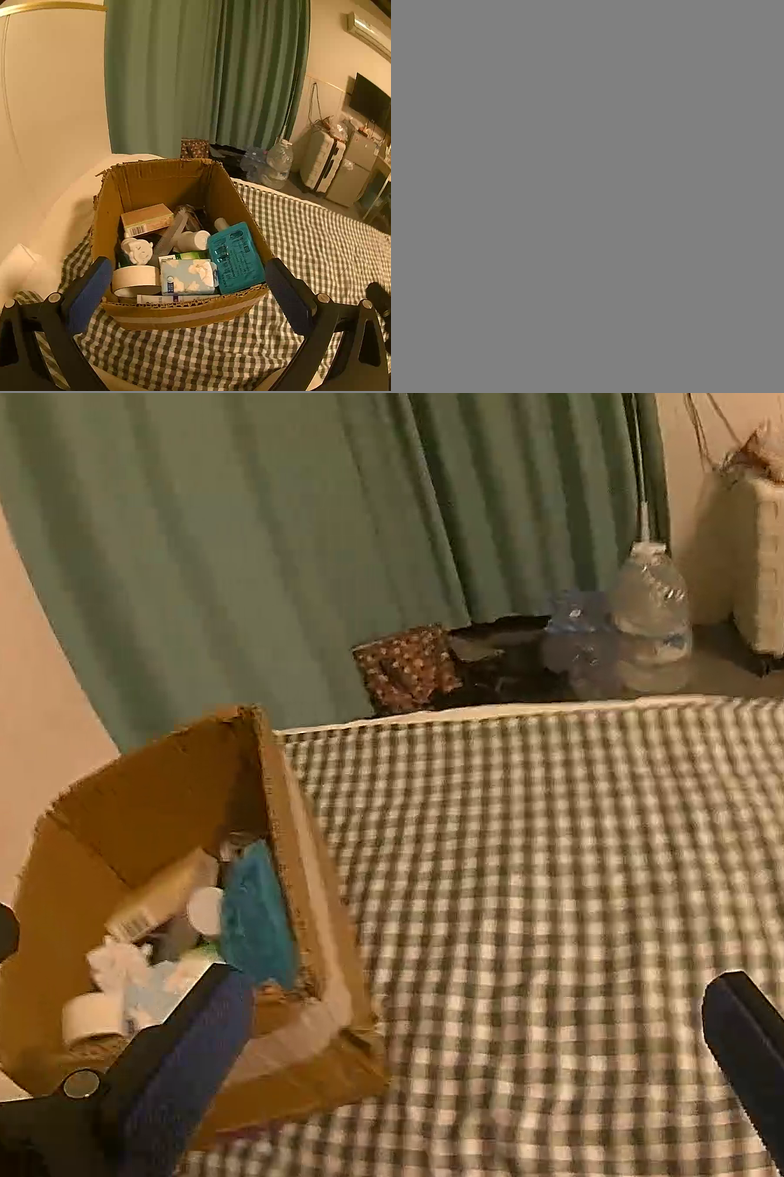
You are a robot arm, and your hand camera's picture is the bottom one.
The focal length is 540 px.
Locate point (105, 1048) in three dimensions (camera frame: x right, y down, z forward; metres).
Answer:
(-0.173, 0.146, 0.254)

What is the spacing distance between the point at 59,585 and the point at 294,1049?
78.3 cm

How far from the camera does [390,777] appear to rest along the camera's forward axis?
0.510 metres

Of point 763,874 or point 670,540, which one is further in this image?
point 670,540

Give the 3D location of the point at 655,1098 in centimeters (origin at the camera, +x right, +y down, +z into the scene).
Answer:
(14.2, 17.8, 23.8)

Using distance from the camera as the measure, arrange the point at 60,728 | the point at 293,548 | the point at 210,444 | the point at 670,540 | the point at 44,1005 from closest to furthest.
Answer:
the point at 44,1005 < the point at 60,728 < the point at 210,444 < the point at 293,548 < the point at 670,540

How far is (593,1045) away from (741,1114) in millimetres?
101

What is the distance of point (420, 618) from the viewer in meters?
1.917

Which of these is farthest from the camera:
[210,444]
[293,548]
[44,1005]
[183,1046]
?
[293,548]

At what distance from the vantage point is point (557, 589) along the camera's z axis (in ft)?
6.228

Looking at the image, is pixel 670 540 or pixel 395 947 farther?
pixel 670 540

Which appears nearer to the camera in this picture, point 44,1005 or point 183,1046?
point 183,1046

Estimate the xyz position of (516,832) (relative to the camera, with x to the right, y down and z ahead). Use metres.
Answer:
(0.098, 0.038, 0.418)

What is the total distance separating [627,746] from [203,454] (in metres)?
0.926

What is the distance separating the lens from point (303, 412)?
1161 mm

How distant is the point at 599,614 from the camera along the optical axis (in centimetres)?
153.5

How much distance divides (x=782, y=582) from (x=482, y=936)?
4.937 feet

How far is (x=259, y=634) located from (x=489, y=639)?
1110mm

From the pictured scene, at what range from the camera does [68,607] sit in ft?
2.296

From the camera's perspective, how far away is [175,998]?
267 mm

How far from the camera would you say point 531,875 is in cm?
38.4

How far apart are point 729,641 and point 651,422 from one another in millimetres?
816

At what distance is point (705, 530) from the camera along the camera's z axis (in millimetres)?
1483
